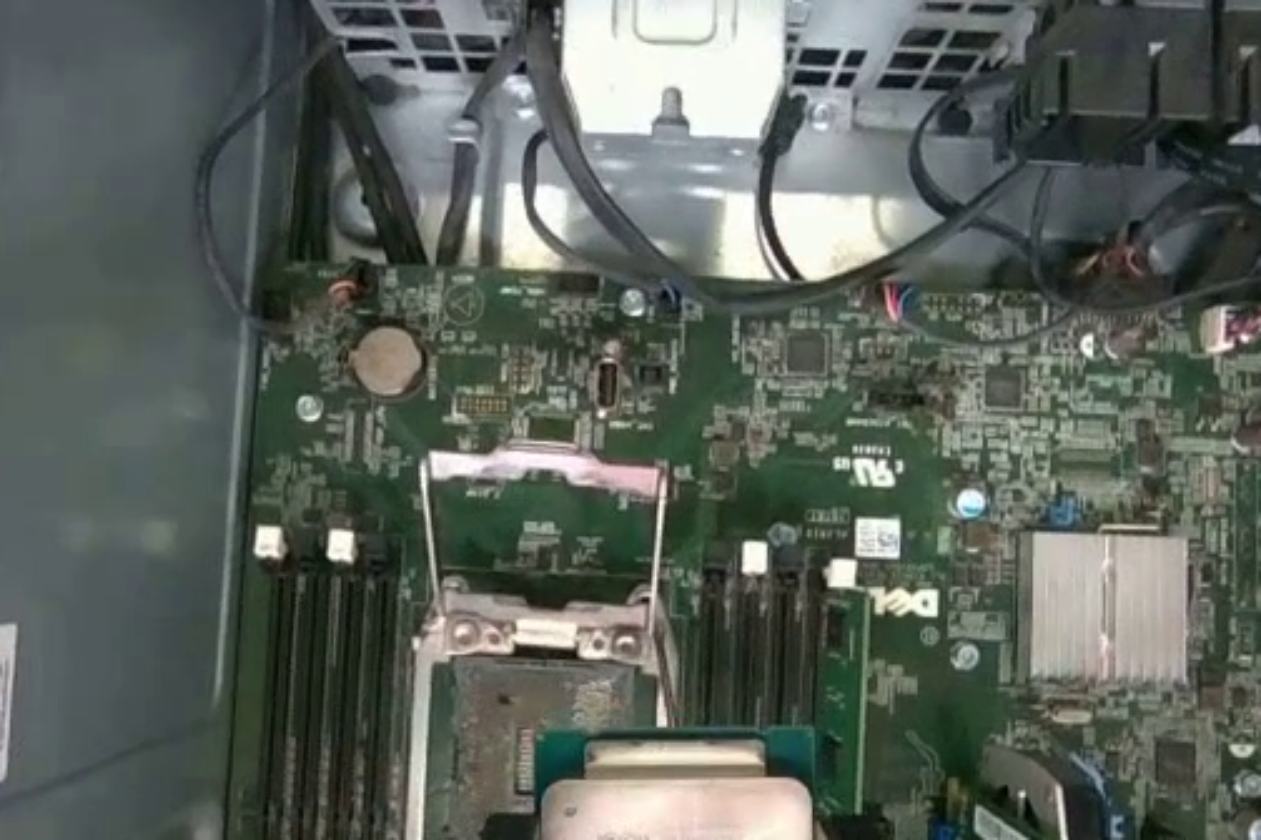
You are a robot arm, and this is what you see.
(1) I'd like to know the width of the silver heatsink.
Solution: 4.6 centimetres
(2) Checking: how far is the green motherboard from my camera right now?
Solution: 28.6 centimetres
